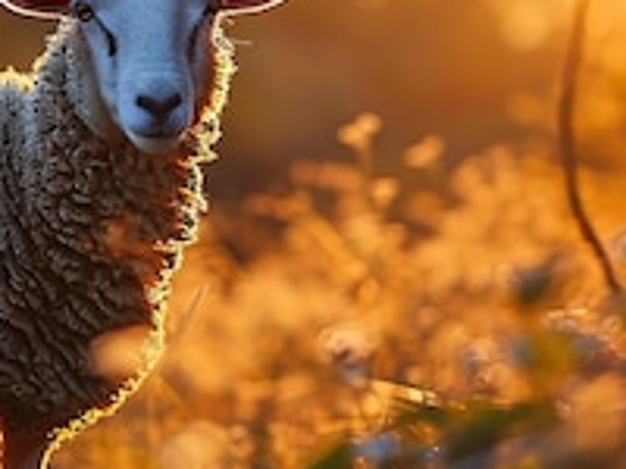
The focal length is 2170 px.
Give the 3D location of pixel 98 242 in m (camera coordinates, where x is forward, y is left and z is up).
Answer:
(4.45, 0.44, -0.02)

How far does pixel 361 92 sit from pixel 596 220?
23699mm

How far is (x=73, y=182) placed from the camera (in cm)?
446

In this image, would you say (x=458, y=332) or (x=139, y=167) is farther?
(x=458, y=332)

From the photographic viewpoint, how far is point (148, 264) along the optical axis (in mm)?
4524

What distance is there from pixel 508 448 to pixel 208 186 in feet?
61.0

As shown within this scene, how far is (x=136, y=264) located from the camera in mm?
4494

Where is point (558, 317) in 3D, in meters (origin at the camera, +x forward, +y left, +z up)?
(3.73, -0.41, -0.14)

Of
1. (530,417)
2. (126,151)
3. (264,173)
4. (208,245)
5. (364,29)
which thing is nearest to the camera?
(530,417)

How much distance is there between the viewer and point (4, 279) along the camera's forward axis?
4404 mm

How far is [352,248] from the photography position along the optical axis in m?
7.58

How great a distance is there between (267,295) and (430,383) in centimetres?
159

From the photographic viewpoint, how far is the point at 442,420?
2.90 m

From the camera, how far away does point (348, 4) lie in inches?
1112

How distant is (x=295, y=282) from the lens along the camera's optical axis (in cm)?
920

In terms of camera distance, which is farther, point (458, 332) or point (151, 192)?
point (458, 332)

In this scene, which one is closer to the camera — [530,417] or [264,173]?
[530,417]

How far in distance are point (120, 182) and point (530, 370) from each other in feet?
6.69

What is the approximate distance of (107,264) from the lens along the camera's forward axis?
448 centimetres

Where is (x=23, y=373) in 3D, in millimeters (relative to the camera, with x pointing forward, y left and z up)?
(4370, 586, -283)

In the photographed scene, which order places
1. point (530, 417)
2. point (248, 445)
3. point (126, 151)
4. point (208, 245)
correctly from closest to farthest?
point (530, 417)
point (126, 151)
point (248, 445)
point (208, 245)

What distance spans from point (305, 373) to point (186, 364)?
1.30ft

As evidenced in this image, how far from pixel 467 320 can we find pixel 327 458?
4693mm
